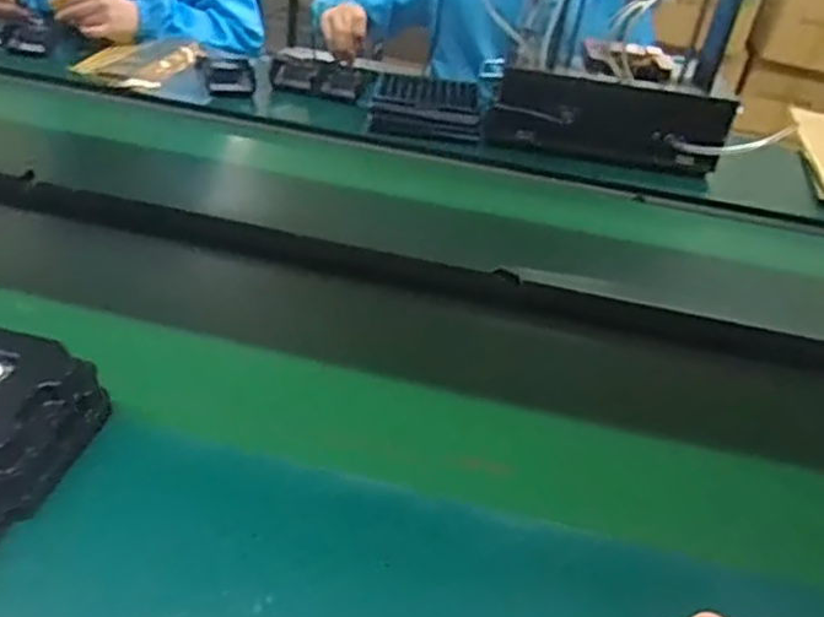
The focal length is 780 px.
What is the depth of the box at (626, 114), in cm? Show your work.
Endpoints: (488, 107), (727, 139)
Real size ≈ 34.0 cm
Size in pixels = √((727 − 488)² + (139 − 107)²) = 241 px
Depth = focal length × real size / size in pixels = 780 × 34.0 / 241 = 110.0 cm
